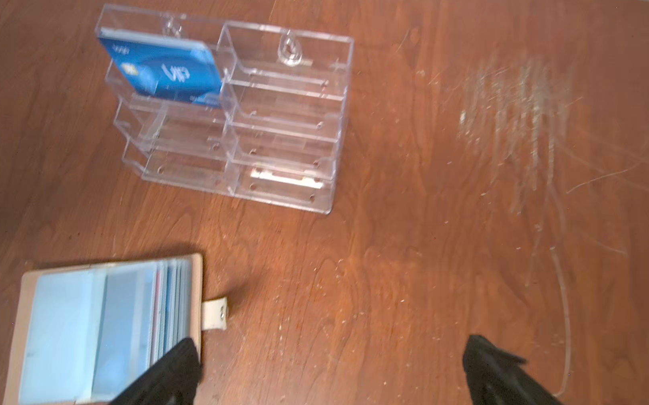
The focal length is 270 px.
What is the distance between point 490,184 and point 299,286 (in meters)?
0.21

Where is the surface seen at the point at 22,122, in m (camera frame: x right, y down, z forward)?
(-0.337, -0.084, 0.311)

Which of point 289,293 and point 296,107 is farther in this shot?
point 296,107

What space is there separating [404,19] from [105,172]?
0.38 meters

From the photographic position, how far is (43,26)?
1.139ft

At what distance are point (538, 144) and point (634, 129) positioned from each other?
0.11m

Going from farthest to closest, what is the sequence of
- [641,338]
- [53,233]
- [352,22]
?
[352,22] → [53,233] → [641,338]

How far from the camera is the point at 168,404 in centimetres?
7.9

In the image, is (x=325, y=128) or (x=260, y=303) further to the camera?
(x=325, y=128)

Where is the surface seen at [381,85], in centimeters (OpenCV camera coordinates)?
(6.6, -12.4, 30.4)

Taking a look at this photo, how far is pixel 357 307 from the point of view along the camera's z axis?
0.24m

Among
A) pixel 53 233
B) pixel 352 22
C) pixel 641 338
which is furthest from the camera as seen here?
pixel 352 22

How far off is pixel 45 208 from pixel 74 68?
6.37 inches

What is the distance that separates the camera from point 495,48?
1.026 feet

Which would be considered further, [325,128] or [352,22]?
[352,22]

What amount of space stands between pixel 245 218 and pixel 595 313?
334 mm

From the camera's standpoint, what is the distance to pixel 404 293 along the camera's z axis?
0.25 metres

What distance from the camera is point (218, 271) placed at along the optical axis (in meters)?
0.26

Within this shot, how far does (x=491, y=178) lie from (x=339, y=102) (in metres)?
0.18

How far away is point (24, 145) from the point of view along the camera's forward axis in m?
0.30

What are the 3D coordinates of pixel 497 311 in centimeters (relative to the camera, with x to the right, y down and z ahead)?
(15.6, 9.1, 23.9)

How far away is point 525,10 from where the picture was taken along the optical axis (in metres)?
0.33

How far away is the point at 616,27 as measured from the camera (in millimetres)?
316
